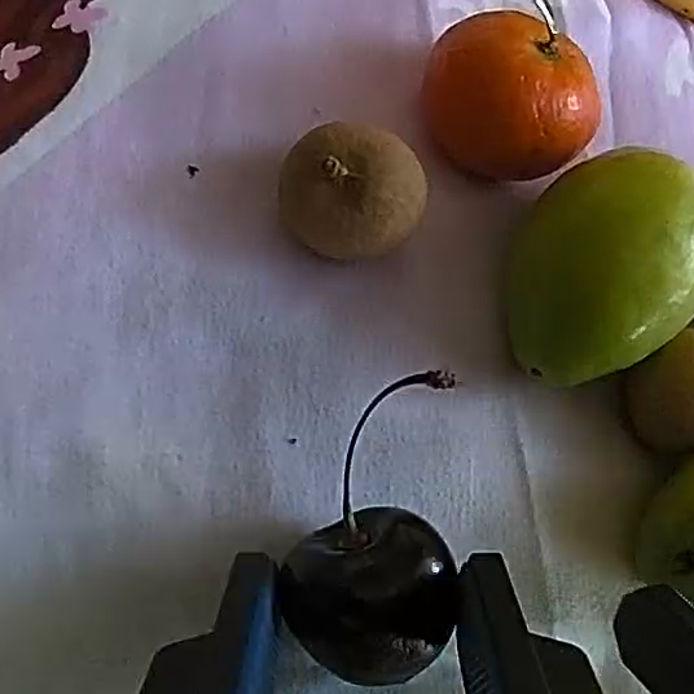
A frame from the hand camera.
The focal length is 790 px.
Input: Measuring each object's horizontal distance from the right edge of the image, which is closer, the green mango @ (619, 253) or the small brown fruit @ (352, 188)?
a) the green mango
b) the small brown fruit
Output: a
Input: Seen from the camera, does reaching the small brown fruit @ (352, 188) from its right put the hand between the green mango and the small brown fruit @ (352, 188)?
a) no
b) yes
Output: b
